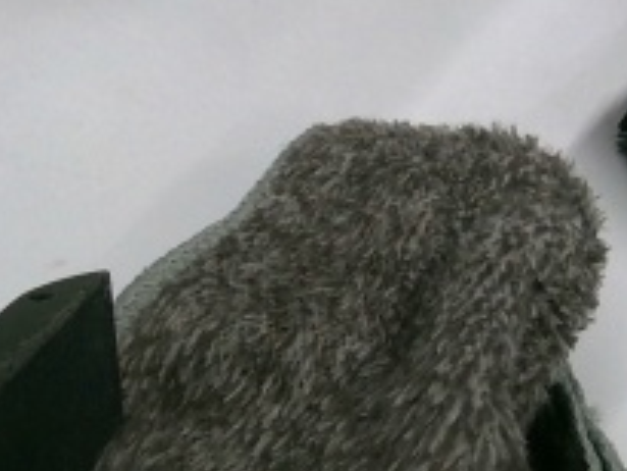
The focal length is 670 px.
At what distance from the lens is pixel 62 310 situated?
0.081m

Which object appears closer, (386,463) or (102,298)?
(102,298)

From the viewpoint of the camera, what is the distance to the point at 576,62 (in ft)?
0.841

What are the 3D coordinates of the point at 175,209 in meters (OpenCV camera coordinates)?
(-0.043, -0.008, 0.209)

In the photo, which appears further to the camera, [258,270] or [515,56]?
[515,56]

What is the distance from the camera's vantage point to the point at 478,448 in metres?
0.106

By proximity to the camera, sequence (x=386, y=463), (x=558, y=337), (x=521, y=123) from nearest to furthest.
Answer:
(x=386, y=463), (x=558, y=337), (x=521, y=123)

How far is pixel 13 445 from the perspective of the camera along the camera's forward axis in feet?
0.224

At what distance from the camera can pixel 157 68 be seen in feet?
0.786

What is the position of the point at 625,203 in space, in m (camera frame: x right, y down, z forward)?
(0.106, -0.011, 0.222)

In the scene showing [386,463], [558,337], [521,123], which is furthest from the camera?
[521,123]

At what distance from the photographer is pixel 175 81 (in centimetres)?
23.7

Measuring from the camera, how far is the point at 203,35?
0.819 ft

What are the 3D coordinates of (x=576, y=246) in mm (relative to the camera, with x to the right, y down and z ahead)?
(56, 2, 139)

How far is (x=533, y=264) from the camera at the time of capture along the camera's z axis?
0.130m

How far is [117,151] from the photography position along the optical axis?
21.9cm

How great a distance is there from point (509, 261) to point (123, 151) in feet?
0.458

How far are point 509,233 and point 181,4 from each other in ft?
0.581

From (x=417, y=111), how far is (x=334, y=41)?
44mm

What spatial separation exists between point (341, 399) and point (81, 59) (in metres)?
0.165

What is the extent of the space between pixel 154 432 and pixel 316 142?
0.288 feet

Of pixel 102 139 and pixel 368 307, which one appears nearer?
pixel 368 307

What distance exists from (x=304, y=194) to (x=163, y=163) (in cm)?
6.3
